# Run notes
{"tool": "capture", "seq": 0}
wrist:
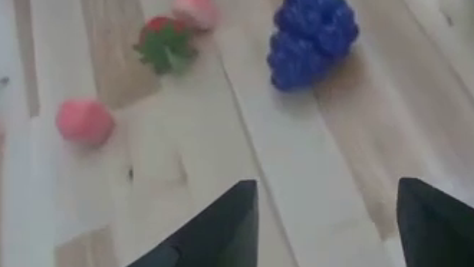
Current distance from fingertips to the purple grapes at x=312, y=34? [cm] Approximately 15.6 cm
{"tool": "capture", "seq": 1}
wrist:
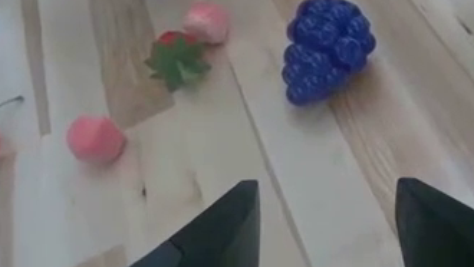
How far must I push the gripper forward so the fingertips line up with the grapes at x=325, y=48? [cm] Approximately 14.7 cm
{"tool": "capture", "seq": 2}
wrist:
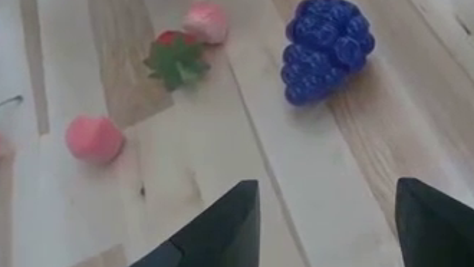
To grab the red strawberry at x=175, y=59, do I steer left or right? Left
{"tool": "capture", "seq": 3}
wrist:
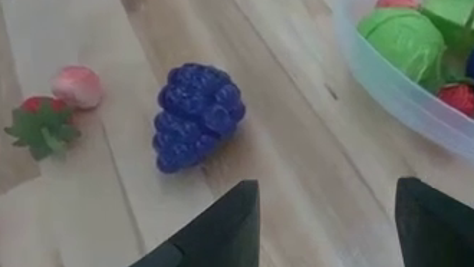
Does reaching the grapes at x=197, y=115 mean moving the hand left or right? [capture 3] Left
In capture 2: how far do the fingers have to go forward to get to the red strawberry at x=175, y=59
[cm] Approximately 18.8 cm
